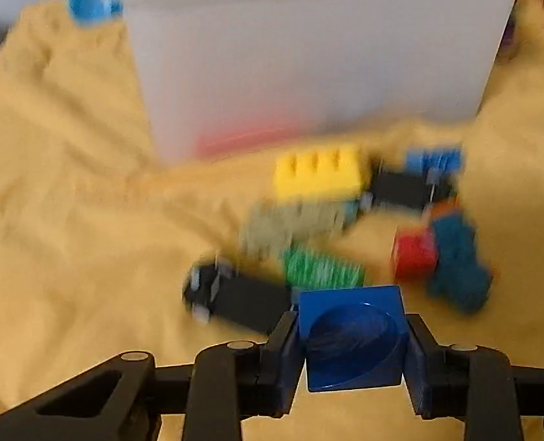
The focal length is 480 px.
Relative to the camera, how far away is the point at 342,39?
0.255 meters

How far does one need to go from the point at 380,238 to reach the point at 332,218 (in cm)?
2.9

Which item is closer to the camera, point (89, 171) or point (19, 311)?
point (19, 311)

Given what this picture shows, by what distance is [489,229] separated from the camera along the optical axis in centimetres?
25.1

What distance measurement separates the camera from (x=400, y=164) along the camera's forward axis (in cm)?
28.2

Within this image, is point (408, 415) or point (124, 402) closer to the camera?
point (124, 402)

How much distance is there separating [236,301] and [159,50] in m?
0.133

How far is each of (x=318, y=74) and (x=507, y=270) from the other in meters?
0.153

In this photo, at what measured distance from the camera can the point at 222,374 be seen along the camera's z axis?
9.3cm

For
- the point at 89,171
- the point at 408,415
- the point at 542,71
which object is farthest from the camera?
the point at 542,71

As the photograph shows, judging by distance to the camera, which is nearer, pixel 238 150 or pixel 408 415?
pixel 408 415

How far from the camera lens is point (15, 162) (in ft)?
0.986

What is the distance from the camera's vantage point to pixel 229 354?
102mm

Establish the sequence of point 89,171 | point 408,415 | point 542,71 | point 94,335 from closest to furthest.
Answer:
point 408,415 < point 94,335 < point 89,171 < point 542,71

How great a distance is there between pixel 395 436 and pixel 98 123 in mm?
280

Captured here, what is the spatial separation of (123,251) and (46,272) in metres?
0.045

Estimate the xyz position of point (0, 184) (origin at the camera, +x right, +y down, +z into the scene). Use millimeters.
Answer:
(-182, -23, 285)

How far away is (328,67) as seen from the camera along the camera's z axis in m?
0.269

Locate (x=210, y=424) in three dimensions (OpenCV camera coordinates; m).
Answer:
(-0.011, 0.033, 0.074)

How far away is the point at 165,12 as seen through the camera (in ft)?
0.723

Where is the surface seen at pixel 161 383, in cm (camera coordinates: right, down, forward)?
(-2.4, 3.4, 9.5)

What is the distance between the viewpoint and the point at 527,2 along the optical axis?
443 mm

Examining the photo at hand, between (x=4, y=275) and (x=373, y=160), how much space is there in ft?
0.720
